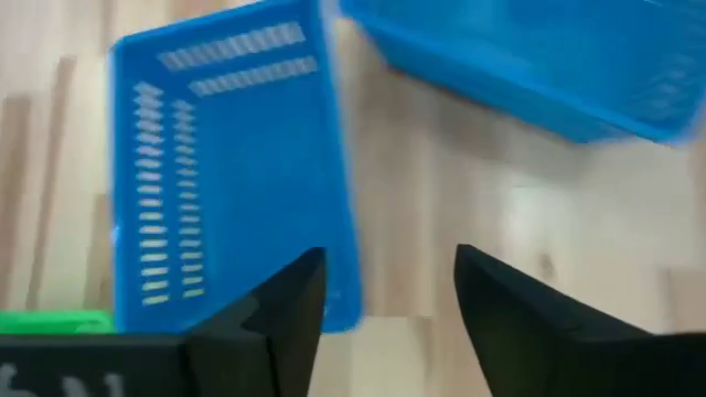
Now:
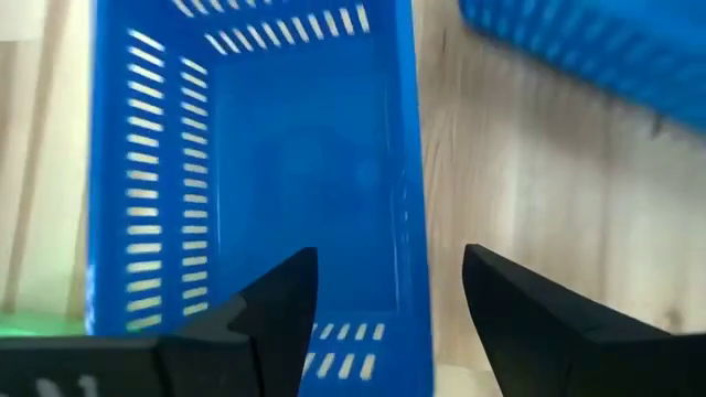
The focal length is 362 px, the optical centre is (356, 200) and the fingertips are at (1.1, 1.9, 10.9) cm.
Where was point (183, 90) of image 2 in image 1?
[177, 125]
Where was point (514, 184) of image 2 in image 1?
[428, 180]
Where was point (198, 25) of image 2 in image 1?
[186, 76]
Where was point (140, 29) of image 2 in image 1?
[144, 81]
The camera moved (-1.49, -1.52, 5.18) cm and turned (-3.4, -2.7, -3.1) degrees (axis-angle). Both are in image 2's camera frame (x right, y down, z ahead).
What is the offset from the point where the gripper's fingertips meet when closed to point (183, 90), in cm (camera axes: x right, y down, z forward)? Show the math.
Match in image 1: (177, 125)
Lens distortion: small
Corrected for the turn = (177, 125) rotated by (3.4, 2.7, 3.1) degrees = (200, 95)
Parallax in x = 200 - 183 = 17 px
Pixels from centre = 200 - 356 = -156 px
Depth = (focal length × move right - pixels from centre × move ahead) / parallax = (362 × (-1.49) - (-156) × 5.18) / 17 = (-539.38 - (-808.08)) / 17 = 268.7 / 17 = 15.8 cm
Right of the camera = (x - centre x) × depth / focal length = (183 - 356) × 15.8 / 362 = -7.6 cm
Down from the camera = (y - centre y) × depth / focal length = (90 - 200) × 15.8 / 362 = -4.8 cm
Offset = (right, down, depth) - fingertips = (-7.6, -4.8, 15.8) - (1.1, 1.9, 10.9) = (-8.7, -6.7, 4.9) cm
Would closing now pinch that exact spot? no
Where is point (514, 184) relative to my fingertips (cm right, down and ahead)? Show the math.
Match in image 1: (428, 180)
Lens distortion: small
Corrected for the turn = (428, 180) rotated by (3.4, 2.7, 3.1) degrees = (448, 162)
Parallax in x = 448 - 514 = -66 px
Pixels from centre = 448 - 356 = 92 px
Depth = (focal length × move right - pixels from centre × move ahead) / parallax = (362 × (-1.49) - 92 × 5.18) / (-66) = (-539.38 - 476.56) / (-66) = -1015.94 / (-66) = 15.4 cm
Right of the camera = (x - centre x) × depth / focal length = (514 - 356) × 15.4 / 362 = 6.7 cm
Down from the camera = (y - centre y) × depth / focal length = (184 - 200) × 15.4 / 362 = -0.7 cm
Offset = (right, down, depth) - fingertips = (6.7, -0.7, 15.4) - (1.1, 1.9, 10.9) = (5.6, -2.6, 4.5) cm
Would closing now pinch that exact spot? no
